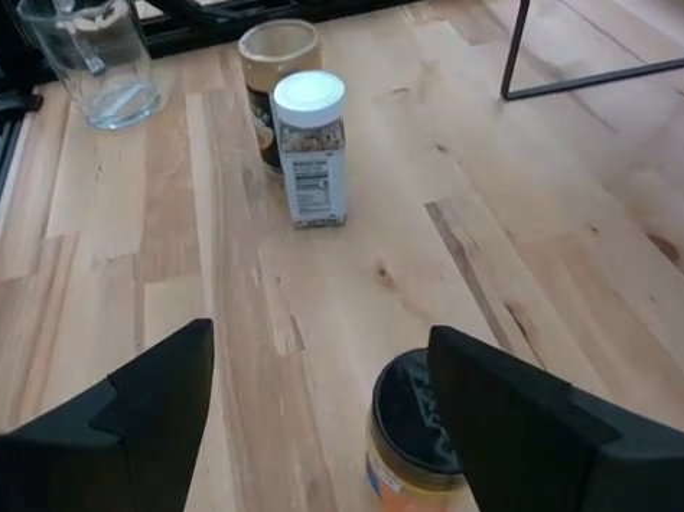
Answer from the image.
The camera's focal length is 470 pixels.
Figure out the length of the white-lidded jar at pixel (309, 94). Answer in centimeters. 11.0 cm
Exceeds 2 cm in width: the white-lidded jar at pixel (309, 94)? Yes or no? yes
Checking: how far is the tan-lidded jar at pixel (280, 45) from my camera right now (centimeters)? 34.2 cm
